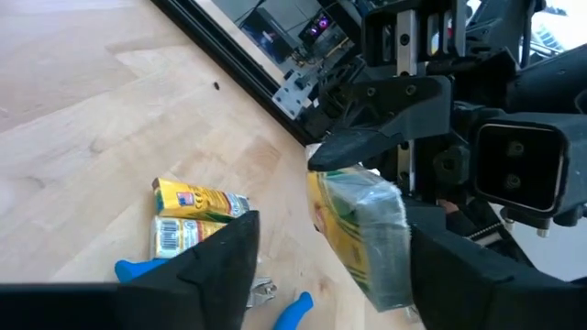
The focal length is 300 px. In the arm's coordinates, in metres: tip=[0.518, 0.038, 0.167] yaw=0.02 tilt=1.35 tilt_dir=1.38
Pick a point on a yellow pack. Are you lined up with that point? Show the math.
Yellow pack: pixel (184, 201)
Spot straight below the gripper: (323, 219)
Error right in the image ~ -0.017 m
Error up in the image ~ 0.103 m
Image right, in the arm's axes = (cos(yaw), sin(yaw)) = (cos(0.02), sin(0.02)) = (1.000, 0.020)
Image up, in the arm's axes = (-sin(yaw), cos(yaw)) = (-0.020, 1.000)
Move = error right * image right + error up * image up = -0.017 * (1.000, 0.020) + 0.103 * (-0.020, 1.000) = (-0.019, 0.103) m
Target = tip + move = (0.518, 0.038) + (-0.019, 0.103) = (0.499, 0.141) m
Distance to move = sqrt((-0.019)**2 + 0.103**2) = 0.105 m
Lined up (within 0.02 m)? 0.105 >= 0.02, so no
